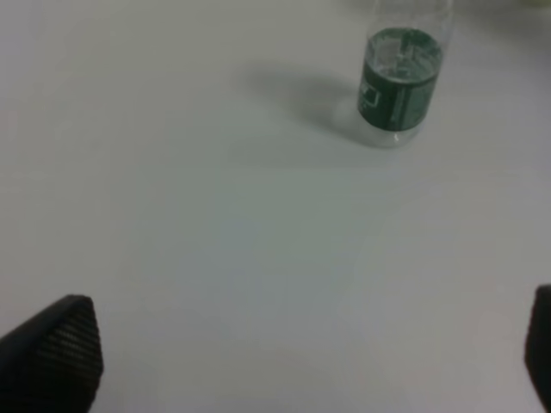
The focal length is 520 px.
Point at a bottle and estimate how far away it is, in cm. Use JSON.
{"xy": [410, 30], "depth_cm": 35.1}
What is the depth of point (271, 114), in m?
0.437
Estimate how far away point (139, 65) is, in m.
0.471
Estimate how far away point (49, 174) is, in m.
0.401
